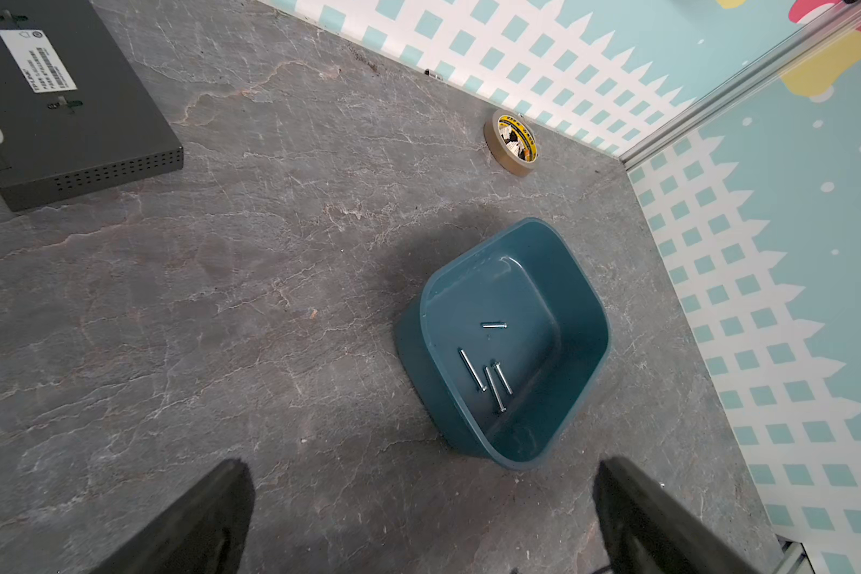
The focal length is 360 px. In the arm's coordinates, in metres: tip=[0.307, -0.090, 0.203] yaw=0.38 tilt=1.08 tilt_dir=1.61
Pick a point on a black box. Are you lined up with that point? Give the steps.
Black box: pixel (15, 50)
Spot straight below the gripper: (269, 489)
Error right in the image ≈ -0.200 m
Error up in the image ≈ 0.223 m
Image right, in the arm's axes = (cos(yaw), sin(yaw)) = (cos(0.38), sin(0.38)) = (0.929, 0.371)
Image up, in the arm's axes = (-sin(yaw), cos(yaw)) = (-0.371, 0.929)
Move = error right × image right + error up × image up = -0.200 × (0.929, 0.371) + 0.223 × (-0.371, 0.929) = (-0.269, 0.133) m
Target = tip + move = (0.307, -0.090) + (-0.269, 0.133) = (0.038, 0.043) m
Length of the move = √((-0.269)² + 0.133²) = 0.300 m
Lined up (within 0.02 m)? 0.300 ≥ 0.02, so no
